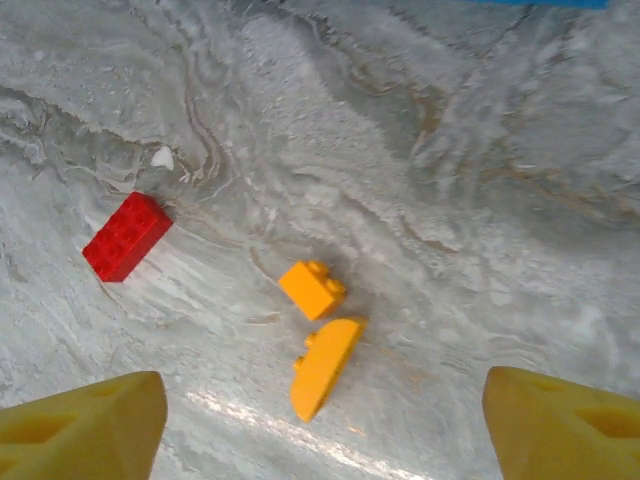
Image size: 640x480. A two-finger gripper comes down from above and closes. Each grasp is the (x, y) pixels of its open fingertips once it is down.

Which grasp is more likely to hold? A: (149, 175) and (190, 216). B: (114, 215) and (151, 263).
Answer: B

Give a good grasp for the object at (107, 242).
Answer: [[98, 282], [170, 196]]

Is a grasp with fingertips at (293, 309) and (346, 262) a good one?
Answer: Yes

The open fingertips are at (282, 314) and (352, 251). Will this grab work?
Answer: Yes

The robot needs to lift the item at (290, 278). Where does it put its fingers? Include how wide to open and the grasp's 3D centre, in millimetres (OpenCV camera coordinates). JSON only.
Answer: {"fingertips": [[294, 311], [347, 263]], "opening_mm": 46, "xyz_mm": [0, 30, 247]}

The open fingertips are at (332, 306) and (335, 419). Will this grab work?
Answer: No

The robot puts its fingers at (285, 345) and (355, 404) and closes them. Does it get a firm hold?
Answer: Yes

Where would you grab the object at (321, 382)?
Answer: [[280, 333], [375, 385]]

